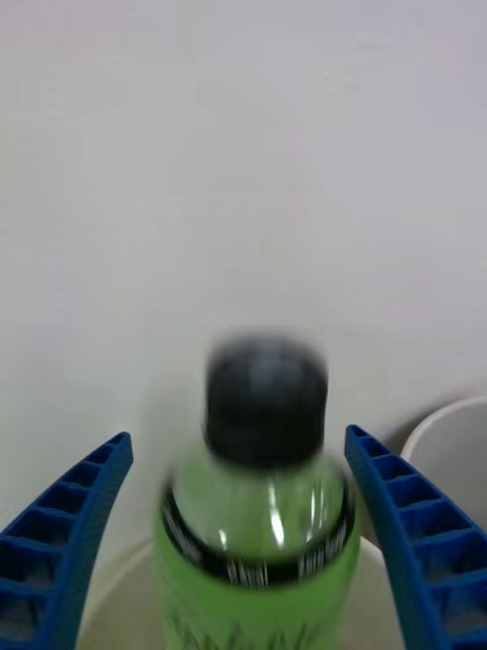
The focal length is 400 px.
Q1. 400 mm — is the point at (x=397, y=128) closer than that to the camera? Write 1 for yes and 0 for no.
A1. 1

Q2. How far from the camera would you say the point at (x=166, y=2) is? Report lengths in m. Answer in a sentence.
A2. From the lens, the point at (x=166, y=2) is about 0.144 m away.

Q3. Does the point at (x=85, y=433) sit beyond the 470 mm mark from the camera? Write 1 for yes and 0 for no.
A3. 0

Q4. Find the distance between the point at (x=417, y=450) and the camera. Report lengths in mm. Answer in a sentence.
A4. The point at (x=417, y=450) is at a depth of 296 mm.

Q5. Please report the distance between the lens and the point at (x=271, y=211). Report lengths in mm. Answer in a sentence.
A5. The depth of the point at (x=271, y=211) is 183 mm.

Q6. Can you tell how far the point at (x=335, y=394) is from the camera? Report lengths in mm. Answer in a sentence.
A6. Relative to the camera, the point at (x=335, y=394) sits at a depth of 254 mm.

